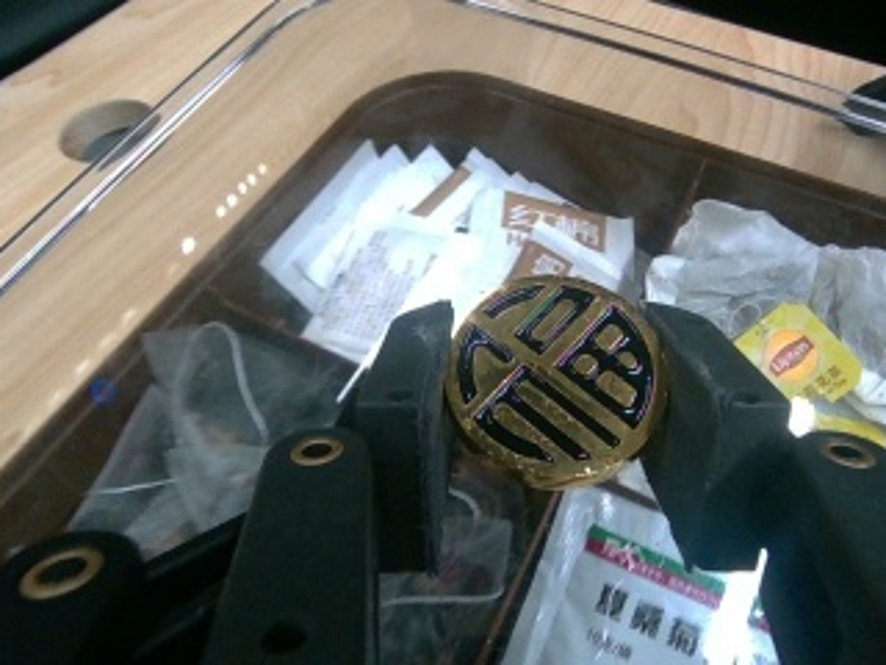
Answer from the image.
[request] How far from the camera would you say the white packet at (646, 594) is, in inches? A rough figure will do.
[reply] I'd say 6 in.
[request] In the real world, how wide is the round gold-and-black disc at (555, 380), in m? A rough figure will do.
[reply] About 0.03 m, judging by the image.
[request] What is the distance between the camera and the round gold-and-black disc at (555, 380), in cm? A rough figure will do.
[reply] Close to 9 cm.
